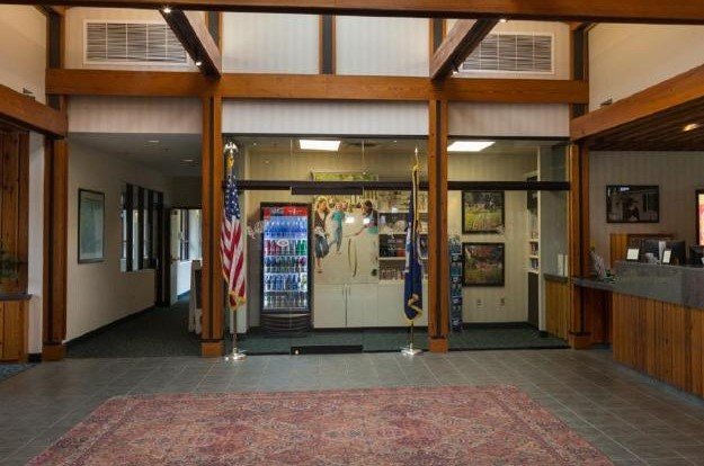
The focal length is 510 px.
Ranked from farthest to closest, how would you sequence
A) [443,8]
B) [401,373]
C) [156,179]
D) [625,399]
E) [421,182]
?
[156,179]
[421,182]
[401,373]
[625,399]
[443,8]

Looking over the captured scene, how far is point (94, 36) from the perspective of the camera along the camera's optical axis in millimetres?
6691

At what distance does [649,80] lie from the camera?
5844 mm

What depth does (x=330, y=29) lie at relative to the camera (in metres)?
6.79

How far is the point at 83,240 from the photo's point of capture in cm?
762

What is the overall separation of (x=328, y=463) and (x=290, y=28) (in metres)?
5.42

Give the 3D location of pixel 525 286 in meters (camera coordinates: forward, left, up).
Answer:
(8.41, -2.84, -0.88)

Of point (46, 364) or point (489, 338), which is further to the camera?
point (489, 338)

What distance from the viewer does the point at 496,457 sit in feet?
11.9

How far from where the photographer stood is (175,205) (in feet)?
38.9

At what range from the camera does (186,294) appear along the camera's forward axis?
13828 mm

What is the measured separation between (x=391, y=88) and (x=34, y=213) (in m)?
4.85

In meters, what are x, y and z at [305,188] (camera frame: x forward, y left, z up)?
(6.95, 0.62, 0.60)

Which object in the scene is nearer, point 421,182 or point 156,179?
point 421,182

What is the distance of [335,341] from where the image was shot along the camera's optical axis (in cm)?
737

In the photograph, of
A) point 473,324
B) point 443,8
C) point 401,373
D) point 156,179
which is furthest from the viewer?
point 156,179

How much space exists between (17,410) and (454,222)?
6.33 metres

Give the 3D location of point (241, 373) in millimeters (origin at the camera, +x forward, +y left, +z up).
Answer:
(5875, 1262, -1603)

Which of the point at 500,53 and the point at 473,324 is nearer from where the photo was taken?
the point at 500,53

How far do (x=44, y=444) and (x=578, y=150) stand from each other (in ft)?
22.9

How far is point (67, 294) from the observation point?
6926 mm

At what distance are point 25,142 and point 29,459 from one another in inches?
175

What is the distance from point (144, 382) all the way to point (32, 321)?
206 cm
